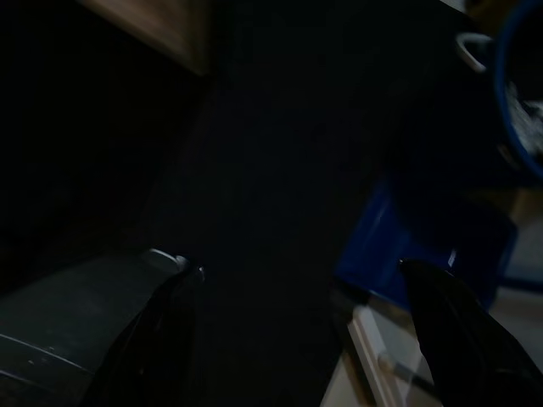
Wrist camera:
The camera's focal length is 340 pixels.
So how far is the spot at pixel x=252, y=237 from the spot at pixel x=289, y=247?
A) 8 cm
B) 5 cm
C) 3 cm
A) 8 cm
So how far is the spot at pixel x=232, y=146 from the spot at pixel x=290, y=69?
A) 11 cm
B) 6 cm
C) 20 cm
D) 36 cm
C) 20 cm
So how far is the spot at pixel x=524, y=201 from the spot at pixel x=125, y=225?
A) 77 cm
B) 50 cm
A) 77 cm
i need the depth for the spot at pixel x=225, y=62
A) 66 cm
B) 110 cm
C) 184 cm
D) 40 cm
A) 66 cm
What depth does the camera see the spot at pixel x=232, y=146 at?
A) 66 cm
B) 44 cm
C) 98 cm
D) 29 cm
A) 66 cm
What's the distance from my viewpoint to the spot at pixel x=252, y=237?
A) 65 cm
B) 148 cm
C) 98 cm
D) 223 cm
A) 65 cm
